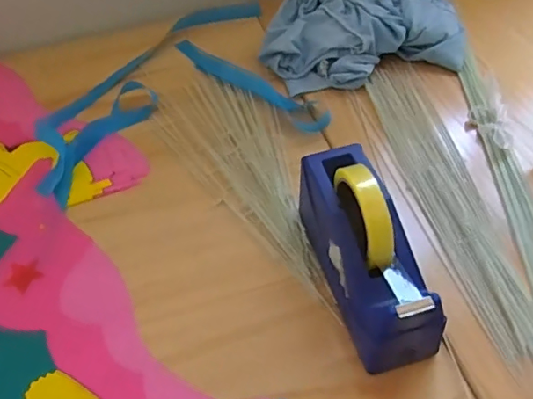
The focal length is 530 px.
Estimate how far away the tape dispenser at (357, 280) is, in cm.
49.9
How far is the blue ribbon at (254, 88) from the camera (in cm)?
75.4
